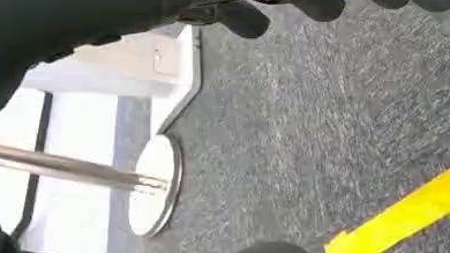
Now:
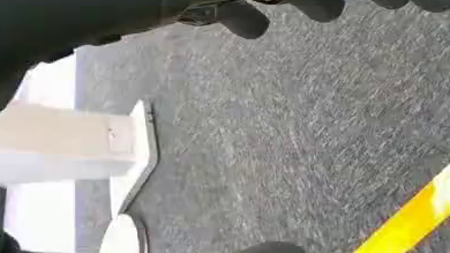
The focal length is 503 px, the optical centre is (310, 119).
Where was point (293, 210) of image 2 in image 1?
[332, 156]
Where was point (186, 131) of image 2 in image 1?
[232, 61]
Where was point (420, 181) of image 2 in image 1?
out of view
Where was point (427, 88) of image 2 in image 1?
out of view
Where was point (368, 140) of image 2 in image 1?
[421, 95]
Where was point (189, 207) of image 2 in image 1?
[227, 137]
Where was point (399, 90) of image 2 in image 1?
out of view
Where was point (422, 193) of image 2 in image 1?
out of view
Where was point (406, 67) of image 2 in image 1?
out of view
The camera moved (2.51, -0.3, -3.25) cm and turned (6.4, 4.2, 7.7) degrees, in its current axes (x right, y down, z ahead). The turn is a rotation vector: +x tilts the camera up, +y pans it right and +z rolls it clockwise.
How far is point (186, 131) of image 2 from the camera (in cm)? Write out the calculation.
In image 1: (232, 61)
Lens distortion: small
Corrected for the turn = (232, 61) rotated by (-6.4, -4.2, -7.7) degrees = (191, 130)
Disparity in x = 191 - 186 = 5 px, too small to triangulate
Depth ≈ 174.5 cm
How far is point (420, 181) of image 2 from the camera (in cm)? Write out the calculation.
In image 1: out of view, so can't triangulate
Depth ≈ 91.6 cm
